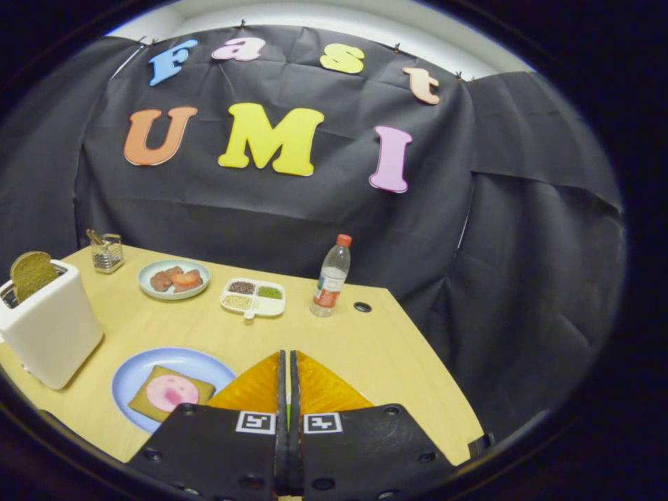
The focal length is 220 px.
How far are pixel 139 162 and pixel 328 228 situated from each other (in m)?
0.842

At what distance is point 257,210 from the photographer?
77.1 centimetres

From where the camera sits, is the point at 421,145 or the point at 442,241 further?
the point at 442,241

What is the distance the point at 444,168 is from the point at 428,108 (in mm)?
345

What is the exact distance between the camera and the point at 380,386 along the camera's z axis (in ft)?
1.101

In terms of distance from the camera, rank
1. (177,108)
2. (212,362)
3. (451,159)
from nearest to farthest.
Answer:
1. (212,362)
2. (177,108)
3. (451,159)

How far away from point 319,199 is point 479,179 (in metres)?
0.738

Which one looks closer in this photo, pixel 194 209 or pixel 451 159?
pixel 194 209

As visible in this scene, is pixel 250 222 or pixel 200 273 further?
pixel 250 222

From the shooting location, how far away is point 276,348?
385mm

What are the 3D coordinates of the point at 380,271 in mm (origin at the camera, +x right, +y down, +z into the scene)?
(207, 101, 965)

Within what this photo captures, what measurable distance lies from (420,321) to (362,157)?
89.5cm

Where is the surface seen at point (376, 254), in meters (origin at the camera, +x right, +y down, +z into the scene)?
(0.183, 0.018, 0.942)

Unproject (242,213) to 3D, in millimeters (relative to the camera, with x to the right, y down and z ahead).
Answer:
(-328, -159, 758)

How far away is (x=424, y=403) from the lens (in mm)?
294

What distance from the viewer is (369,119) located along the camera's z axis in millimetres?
749

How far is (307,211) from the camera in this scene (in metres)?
0.820

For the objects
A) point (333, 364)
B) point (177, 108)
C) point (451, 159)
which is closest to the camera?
point (333, 364)

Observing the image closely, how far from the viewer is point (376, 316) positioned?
1.958 ft

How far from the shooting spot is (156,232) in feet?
2.195

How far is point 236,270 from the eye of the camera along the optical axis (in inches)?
26.22

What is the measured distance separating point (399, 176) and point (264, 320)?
0.766 meters

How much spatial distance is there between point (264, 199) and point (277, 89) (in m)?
0.533
